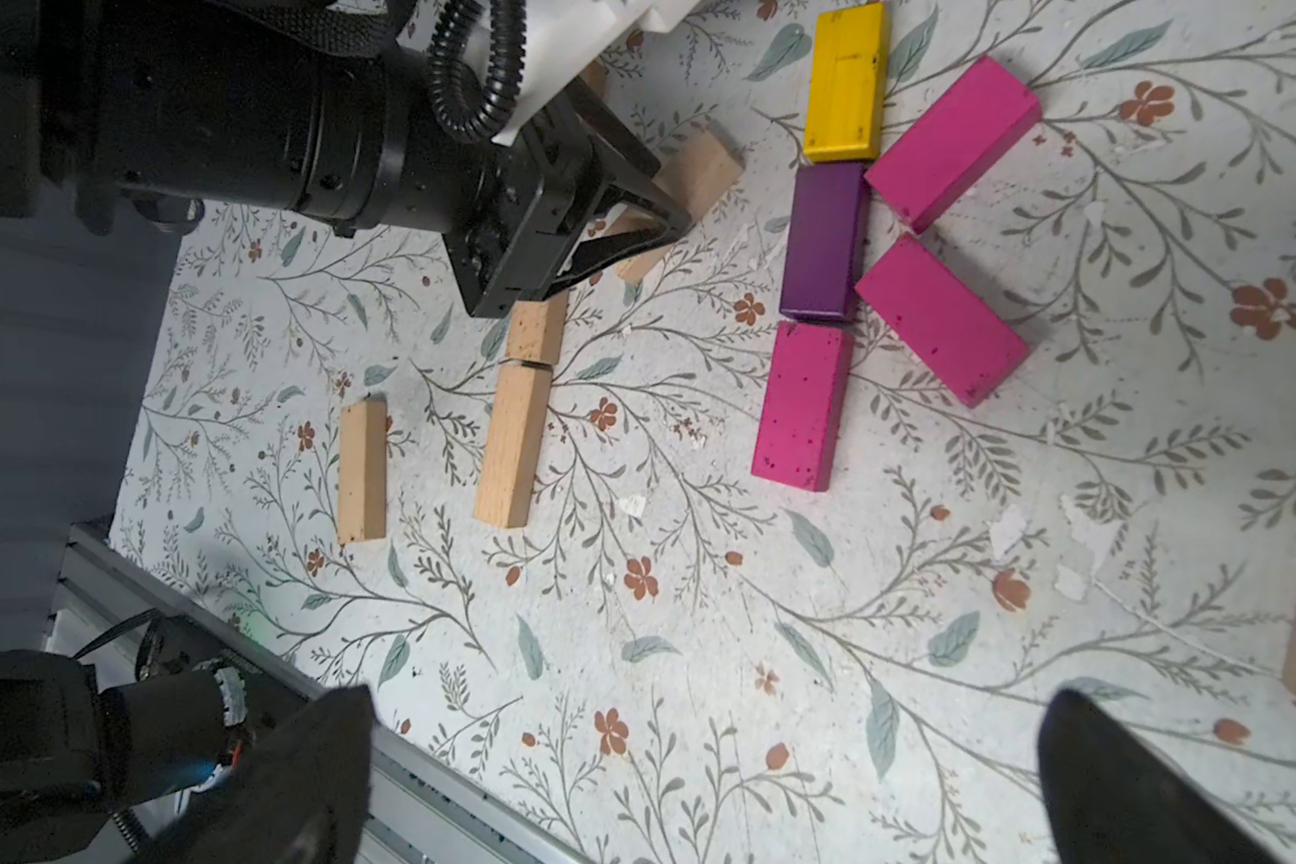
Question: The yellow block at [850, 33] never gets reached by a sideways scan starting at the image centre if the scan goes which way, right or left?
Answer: Left

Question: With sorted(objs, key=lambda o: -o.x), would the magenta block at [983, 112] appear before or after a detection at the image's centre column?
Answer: Before

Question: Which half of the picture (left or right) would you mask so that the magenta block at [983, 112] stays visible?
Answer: Left

